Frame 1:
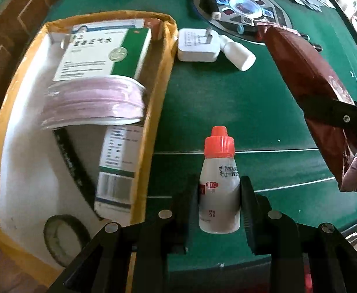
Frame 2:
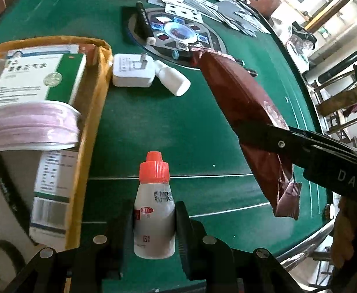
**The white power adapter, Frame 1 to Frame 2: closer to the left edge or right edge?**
left edge

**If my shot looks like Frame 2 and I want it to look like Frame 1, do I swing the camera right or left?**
left

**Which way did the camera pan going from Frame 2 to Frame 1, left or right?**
left

